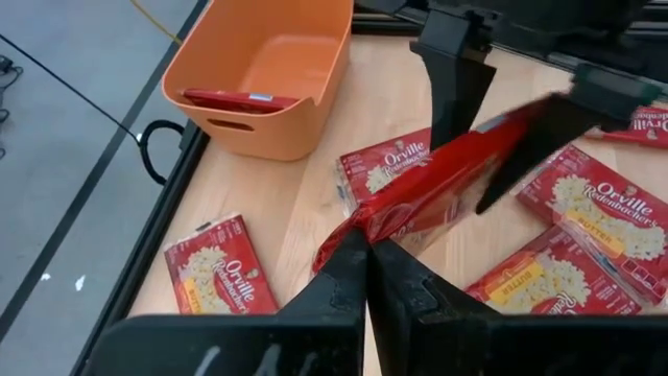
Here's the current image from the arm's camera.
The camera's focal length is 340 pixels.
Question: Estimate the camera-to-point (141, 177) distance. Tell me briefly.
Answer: The estimated depth of point (141, 177) from the camera is 60.4 in.

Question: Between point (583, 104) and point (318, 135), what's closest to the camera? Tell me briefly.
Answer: Depth-wise, of point (583, 104) and point (318, 135), the nearer is point (583, 104).

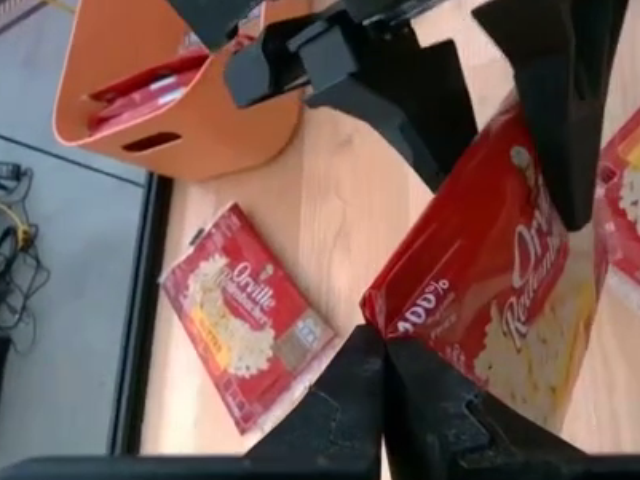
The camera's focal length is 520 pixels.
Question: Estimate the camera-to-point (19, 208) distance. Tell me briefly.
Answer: The estimated depth of point (19, 208) from the camera is 99.5 in.

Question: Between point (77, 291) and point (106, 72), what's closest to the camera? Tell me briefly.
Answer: Depth-wise, of point (77, 291) and point (106, 72), the nearer is point (106, 72).

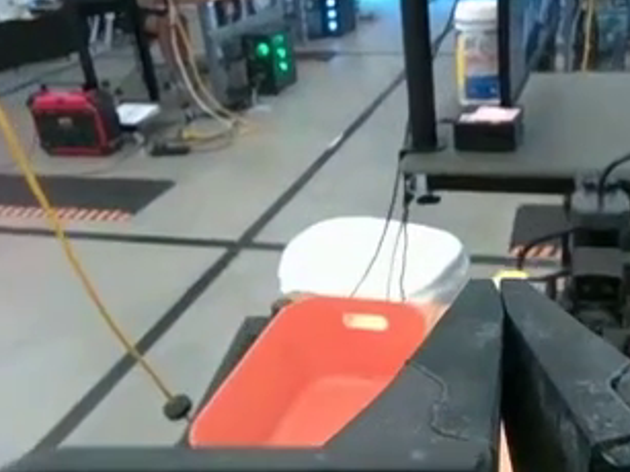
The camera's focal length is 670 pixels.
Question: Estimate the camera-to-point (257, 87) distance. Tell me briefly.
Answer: The estimated depth of point (257, 87) from the camera is 205.1 in.

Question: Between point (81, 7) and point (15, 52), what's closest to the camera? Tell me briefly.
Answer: Depth-wise, of point (81, 7) and point (15, 52), the nearer is point (81, 7).

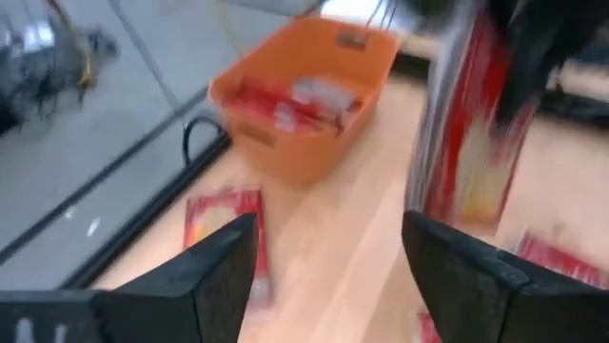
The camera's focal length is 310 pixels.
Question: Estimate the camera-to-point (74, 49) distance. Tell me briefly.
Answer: The estimated depth of point (74, 49) from the camera is 88.8 in.

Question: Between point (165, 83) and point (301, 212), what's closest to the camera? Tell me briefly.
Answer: Depth-wise, of point (165, 83) and point (301, 212), the nearer is point (301, 212).

